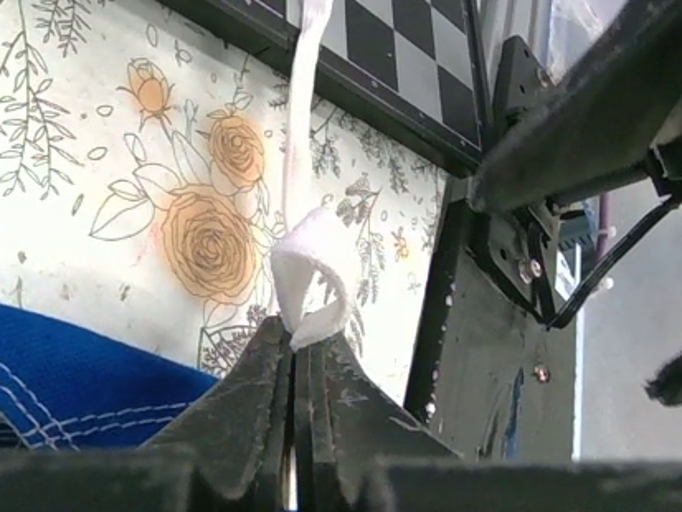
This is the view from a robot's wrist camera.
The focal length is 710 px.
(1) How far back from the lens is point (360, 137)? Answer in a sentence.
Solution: It's roughly 0.320 m from the lens.
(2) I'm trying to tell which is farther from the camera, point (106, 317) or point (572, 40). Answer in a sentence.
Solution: Point (572, 40) is further.
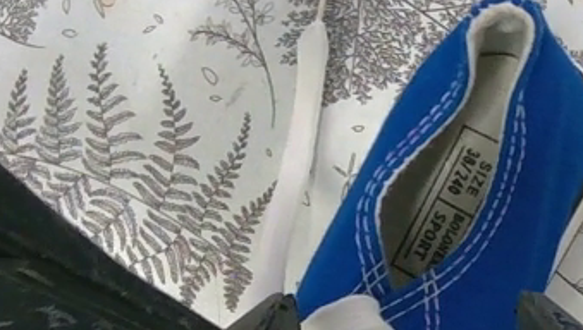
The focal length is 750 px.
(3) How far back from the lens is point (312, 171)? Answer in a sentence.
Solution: It's roughly 0.267 m from the lens.
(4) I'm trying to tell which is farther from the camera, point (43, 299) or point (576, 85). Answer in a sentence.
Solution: Point (576, 85) is further.
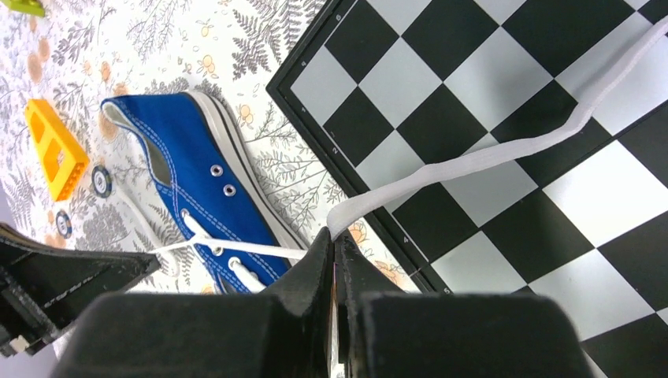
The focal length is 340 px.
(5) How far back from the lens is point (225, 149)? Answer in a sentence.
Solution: It's roughly 0.259 m from the lens.
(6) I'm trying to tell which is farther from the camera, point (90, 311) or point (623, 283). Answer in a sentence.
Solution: Point (623, 283) is further.
